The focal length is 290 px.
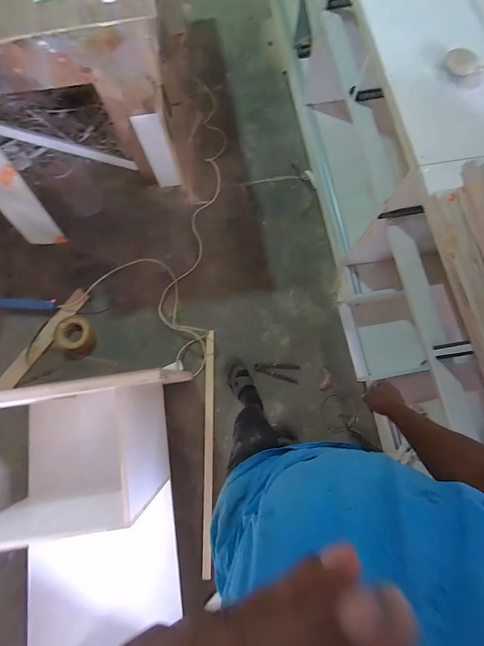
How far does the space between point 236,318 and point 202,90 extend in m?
1.516

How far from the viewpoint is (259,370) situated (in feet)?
4.746

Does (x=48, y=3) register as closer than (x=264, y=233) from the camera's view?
Yes

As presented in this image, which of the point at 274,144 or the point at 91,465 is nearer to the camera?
the point at 91,465

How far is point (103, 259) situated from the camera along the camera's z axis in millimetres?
1624

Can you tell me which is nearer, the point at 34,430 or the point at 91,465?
the point at 34,430

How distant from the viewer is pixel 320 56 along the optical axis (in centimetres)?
152.2

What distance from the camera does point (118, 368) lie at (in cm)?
147.1

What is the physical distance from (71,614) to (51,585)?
0.153m

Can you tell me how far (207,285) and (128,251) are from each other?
1.756ft

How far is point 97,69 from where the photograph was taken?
1.057 meters

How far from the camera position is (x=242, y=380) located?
1.342 m

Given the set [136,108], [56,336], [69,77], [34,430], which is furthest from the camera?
[56,336]

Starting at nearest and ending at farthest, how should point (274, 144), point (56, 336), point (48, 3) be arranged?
point (48, 3) < point (56, 336) < point (274, 144)

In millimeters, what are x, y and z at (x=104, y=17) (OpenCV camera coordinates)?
(-432, -958, 881)

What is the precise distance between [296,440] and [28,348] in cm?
143.5

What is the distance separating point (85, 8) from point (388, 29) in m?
1.262

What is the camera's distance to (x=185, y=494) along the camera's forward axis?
127.3 cm

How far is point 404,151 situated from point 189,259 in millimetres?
1177

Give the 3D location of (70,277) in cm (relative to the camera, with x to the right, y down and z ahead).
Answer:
(-96.0, -25.4, 159.8)

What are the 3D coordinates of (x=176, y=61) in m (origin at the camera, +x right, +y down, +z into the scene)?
(-0.457, -1.817, 1.954)

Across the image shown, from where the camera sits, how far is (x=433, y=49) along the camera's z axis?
856 mm

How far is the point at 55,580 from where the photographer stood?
4.302ft
